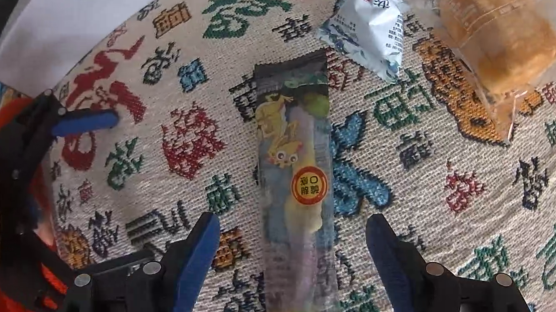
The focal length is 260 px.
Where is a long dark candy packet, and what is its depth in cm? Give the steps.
Location: (294, 190)
Edge pixels: (263, 236), (333, 232)
Apparent size = sqrt((333 - 263)^2 + (236 - 232)^2) = 70 px
Real size ≈ 3.7 cm
Depth = focal length * real size / apparent size = 260 * 3.7 / 70 = 13.7 cm
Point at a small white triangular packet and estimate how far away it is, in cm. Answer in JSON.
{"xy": [369, 36], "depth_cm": 12.6}
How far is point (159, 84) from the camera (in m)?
0.168
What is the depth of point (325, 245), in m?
0.124
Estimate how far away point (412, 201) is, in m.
0.121
